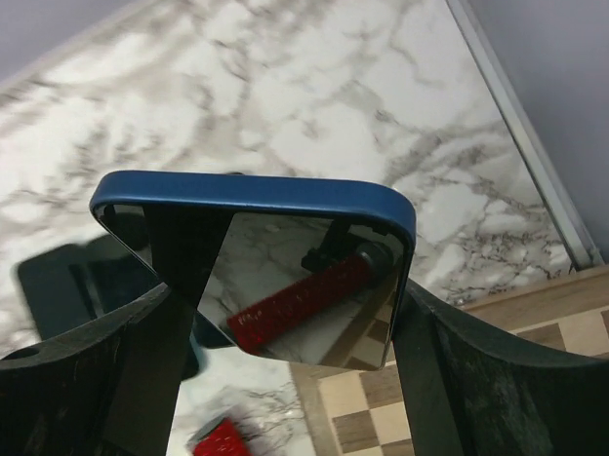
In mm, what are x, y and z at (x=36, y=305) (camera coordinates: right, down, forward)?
(-248, 72, 352)

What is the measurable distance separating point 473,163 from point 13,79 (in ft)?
1.384

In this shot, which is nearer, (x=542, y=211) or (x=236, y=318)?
(x=236, y=318)

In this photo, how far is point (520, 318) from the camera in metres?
0.284

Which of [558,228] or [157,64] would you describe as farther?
[157,64]

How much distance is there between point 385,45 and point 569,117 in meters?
0.153

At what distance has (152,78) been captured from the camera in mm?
340

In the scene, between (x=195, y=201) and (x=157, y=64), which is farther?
(x=157, y=64)

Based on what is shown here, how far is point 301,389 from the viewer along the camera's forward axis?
1.006ft

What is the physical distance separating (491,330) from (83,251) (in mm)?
354

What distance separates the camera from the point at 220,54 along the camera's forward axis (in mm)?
332

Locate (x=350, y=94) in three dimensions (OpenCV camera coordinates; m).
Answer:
(0.039, -0.112, 0.319)

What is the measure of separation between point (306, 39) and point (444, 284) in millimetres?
235

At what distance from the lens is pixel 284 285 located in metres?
0.109

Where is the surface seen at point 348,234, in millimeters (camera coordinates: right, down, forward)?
(9, 1, 80)

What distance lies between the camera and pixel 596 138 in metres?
0.273

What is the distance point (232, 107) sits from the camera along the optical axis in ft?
1.087

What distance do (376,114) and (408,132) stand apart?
0.099 ft

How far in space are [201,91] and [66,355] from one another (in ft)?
0.988

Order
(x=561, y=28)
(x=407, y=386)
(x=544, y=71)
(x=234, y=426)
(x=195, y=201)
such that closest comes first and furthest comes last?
(x=195, y=201) → (x=407, y=386) → (x=561, y=28) → (x=544, y=71) → (x=234, y=426)

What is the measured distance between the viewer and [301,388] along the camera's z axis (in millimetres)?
307

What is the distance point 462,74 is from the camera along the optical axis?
0.308 metres

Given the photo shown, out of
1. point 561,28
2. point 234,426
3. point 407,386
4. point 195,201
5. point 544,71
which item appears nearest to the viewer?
point 195,201
